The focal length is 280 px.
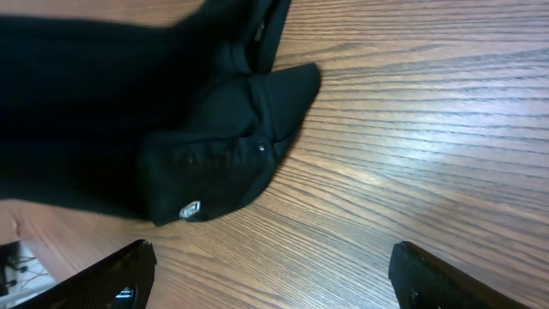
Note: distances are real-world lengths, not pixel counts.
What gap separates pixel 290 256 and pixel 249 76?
0.681 ft

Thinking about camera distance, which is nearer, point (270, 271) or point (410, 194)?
point (410, 194)

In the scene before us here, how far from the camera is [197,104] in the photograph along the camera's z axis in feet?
1.160

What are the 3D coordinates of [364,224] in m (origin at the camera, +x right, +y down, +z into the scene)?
(0.089, 0.068, 0.267)

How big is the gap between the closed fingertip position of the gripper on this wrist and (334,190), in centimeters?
20.0

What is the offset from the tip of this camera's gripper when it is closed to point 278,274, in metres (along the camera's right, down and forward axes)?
(0.008, 0.104, 0.223)

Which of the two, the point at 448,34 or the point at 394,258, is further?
the point at 448,34

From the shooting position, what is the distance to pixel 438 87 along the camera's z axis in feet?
0.773

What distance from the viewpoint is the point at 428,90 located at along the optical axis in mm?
240

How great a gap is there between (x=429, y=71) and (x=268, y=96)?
0.494 feet

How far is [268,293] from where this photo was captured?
1.065ft

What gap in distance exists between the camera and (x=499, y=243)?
0.212 m

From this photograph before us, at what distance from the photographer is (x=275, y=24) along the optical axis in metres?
0.320

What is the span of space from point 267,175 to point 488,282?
0.216 metres

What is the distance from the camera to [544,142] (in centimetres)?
19.9

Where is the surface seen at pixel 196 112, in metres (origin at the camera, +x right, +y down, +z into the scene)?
(-0.097, -0.052, 0.354)

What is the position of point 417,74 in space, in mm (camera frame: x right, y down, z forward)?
(129, -70, 245)

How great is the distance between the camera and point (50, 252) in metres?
0.666

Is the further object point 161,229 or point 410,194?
point 161,229

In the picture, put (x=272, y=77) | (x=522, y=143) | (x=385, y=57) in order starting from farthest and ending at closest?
1. (x=272, y=77)
2. (x=385, y=57)
3. (x=522, y=143)

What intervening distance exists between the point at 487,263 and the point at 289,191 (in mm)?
183

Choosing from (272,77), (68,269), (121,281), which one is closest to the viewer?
(121,281)

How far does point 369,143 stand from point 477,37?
0.393ft

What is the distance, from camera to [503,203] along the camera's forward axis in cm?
21.1

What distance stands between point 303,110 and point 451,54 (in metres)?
0.139

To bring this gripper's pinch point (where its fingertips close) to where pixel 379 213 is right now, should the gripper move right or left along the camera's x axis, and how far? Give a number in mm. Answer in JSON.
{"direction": "right", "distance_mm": 101}

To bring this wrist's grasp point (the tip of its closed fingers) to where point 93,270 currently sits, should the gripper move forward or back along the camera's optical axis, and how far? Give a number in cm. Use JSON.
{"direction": "back", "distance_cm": 2.6}
